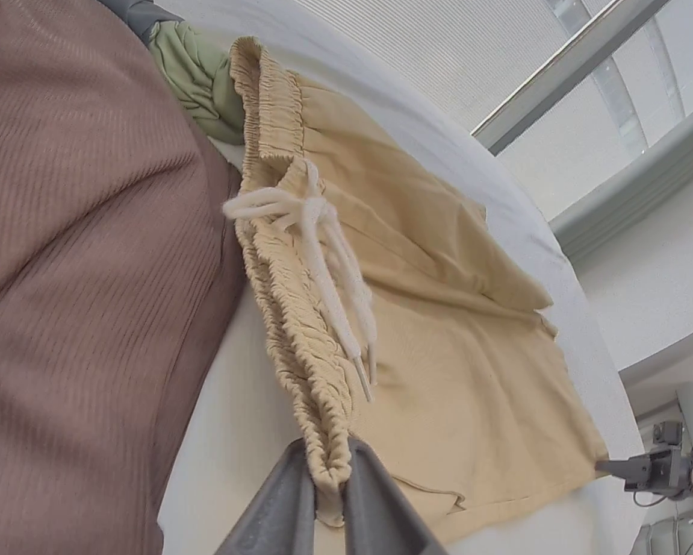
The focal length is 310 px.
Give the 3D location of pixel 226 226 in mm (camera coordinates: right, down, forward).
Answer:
(-70, -30, 172)

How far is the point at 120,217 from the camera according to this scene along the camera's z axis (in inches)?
4.38

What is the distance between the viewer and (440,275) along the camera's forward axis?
0.794ft

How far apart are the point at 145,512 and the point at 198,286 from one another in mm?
101

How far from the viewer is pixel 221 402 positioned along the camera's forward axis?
134 millimetres

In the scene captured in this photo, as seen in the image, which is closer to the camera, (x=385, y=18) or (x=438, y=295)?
(x=438, y=295)

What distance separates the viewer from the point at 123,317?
105 millimetres

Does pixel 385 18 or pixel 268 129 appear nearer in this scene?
pixel 268 129

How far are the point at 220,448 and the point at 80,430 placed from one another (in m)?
0.062

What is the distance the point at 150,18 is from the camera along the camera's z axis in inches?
6.54

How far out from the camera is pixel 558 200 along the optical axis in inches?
60.42

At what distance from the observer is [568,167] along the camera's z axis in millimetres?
1387

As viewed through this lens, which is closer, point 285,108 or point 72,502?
point 72,502

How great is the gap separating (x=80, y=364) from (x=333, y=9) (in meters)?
1.301

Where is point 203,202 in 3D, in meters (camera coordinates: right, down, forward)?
(-0.076, -0.040, 0.154)

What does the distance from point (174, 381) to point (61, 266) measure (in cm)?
6.7

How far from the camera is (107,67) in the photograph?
12.8 cm

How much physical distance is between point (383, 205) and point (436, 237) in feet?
0.162

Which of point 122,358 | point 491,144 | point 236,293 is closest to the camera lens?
point 122,358

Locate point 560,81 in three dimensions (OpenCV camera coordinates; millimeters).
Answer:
(926, -831, 1053)

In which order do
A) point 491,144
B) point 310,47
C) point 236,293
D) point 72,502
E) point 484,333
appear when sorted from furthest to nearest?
point 491,144 → point 310,47 → point 484,333 → point 236,293 → point 72,502

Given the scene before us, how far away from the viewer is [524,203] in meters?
1.081

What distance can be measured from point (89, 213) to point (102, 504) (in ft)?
0.353
